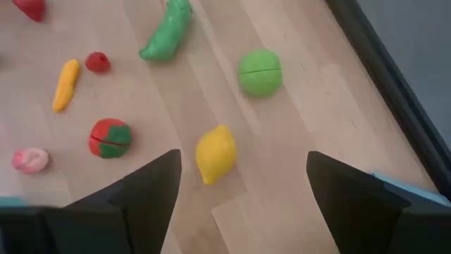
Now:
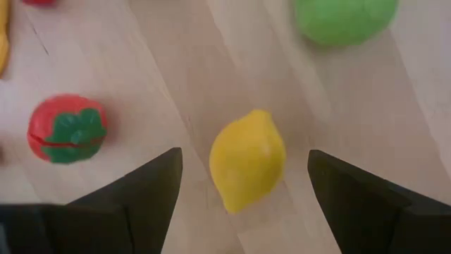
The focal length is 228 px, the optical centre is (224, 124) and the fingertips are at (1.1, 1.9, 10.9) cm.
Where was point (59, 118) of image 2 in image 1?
[110, 127]
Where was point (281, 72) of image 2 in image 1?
[235, 111]
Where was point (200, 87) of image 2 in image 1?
[190, 118]
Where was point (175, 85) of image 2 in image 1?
[175, 116]
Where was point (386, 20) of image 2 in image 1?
[279, 83]
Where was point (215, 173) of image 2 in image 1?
[198, 161]
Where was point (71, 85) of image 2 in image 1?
[111, 114]
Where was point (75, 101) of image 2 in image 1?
[118, 121]
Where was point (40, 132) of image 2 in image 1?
[99, 135]
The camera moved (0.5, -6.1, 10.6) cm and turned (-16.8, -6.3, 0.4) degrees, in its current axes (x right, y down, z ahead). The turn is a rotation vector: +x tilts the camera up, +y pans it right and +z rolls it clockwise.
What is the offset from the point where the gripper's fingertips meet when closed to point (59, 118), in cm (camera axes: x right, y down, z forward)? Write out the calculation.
Match in image 1: (110, 127)
Lens distortion: small
With the camera's turn undone = (110, 127) rotated by (16.8, 6.3, -0.4) degrees = (136, 61)
Disparity in x = 136 - 59 = 77 px
Pixels from centre = 136 - 224 = -88 px
Depth = (focal length * move right - pixels from centre * move ahead) / disparity = (228 * 0.5 - (-88) * 10.6) / 77 = (114 - (-932.8)) / 77 = 1046.8 / 77 = 13.6 cm
Right of the camera ≈ -10.0 cm
Down from the camera ≈ -0.4 cm
Offset = (right, down, depth) - fingertips = (-10.0, -0.4, 13.6) - (1.1, 1.9, 10.9) = (-11.1, -2.3, 2.7) cm
Would the fingertips close on that exact spot? no
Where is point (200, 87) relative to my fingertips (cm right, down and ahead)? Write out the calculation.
Match in image 1: (190, 118)
Lens distortion: small
With the camera's turn undone = (190, 118) rotated by (16.8, 6.3, -0.4) degrees = (214, 49)
Disparity in y = 49 - 87 = -38 px
Pixels from centre = 49 - 124 = -75 px
Depth = (focal length * move down - pixels from centre * move ahead) / disparity = (228 * (-6.1) - (-75) * 10.6) / (-38) = (-1390.8 - (-795)) / (-38) = -595.8 / (-38) = 15.7 cm
Right of the camera = (x - centre x) * depth / focal length = (200 - 224) * 15.7 / 228 = -1.7 cm
Down from the camera = (y - centre y) * depth / focal length = (87 - 124) * 15.7 / 228 = -2.5 cm
Offset = (right, down, depth) - fingertips = (-1.7, -2.5, 15.7) - (1.1, 1.9, 10.9) = (-2.8, -4.4, 4.8) cm
Would the fingertips close on that exact spot? no
